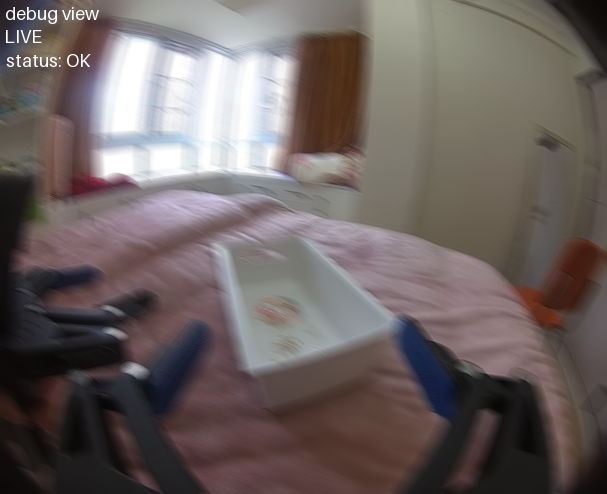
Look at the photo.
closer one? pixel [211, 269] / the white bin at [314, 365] The white bin at [314, 365]
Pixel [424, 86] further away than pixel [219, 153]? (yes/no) No
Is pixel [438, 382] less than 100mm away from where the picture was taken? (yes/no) Yes
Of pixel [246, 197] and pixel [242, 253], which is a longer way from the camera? Pixel [246, 197]
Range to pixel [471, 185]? 1087mm
